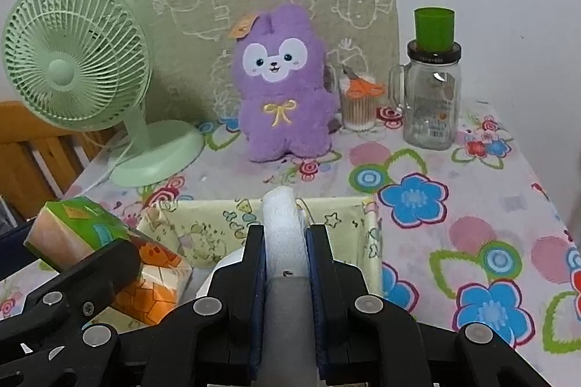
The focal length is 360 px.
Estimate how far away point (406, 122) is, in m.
0.473
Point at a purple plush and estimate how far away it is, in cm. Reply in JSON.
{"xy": [279, 62], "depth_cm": 47.4}
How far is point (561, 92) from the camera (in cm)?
52.3
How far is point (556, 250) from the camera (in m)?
0.284
